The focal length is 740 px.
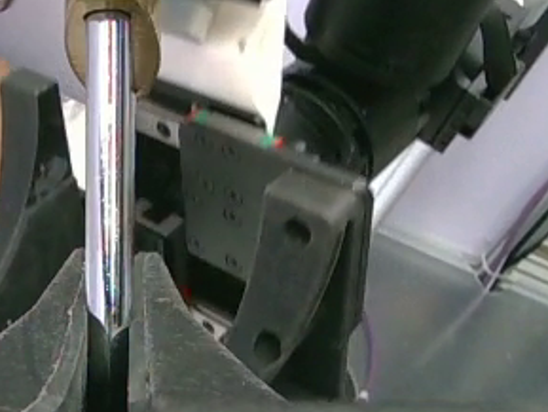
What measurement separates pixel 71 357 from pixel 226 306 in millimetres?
177

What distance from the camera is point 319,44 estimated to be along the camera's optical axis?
262mm

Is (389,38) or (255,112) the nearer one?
(255,112)

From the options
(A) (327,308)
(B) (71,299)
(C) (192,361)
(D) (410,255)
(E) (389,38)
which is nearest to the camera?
(C) (192,361)

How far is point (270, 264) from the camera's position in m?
0.189

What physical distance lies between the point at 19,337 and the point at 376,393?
2.347ft

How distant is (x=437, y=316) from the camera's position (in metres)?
0.891

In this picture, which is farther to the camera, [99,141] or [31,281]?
[31,281]

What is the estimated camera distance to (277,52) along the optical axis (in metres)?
0.207

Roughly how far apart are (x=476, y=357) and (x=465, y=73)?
60.9 cm

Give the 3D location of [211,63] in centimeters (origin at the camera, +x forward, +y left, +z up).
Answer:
(20.5, 1.8, 3.9)

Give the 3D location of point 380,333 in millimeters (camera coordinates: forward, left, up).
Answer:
(836, -111, -136)

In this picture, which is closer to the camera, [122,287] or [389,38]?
[122,287]

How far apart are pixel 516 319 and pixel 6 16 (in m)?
0.721

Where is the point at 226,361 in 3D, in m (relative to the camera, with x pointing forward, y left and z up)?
(0.092, 0.006, -0.019)

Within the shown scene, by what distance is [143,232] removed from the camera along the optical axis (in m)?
0.247

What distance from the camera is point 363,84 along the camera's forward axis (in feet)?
0.881

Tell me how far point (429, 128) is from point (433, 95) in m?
0.017

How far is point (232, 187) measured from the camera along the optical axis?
8.28 inches

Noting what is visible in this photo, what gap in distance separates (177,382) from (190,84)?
0.142 metres

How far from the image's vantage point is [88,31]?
0.108 m

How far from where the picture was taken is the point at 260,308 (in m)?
0.193

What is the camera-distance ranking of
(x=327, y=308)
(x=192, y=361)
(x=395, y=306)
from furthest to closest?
(x=395, y=306) > (x=327, y=308) > (x=192, y=361)
